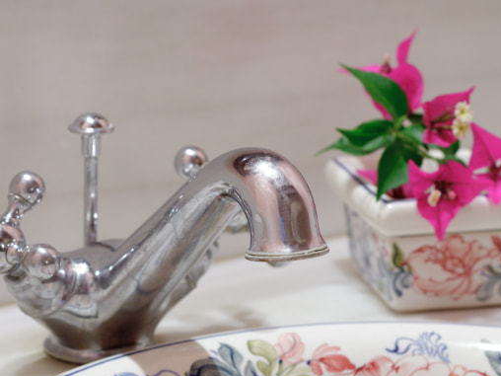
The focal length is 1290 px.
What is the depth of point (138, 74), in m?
0.66
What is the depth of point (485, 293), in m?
0.66
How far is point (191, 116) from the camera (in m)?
0.69
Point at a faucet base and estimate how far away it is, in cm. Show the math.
Pixel: (88, 352)
Opposite edges: (44, 351), (154, 343)
Span in pixels = sqrt((154 - 44)^2 + (351 - 343)^2) = 110 px
True span: about 5.0 cm
Distance = focal length * true span / span in pixels = 1290 * 5.0 / 110 = 58.6 cm
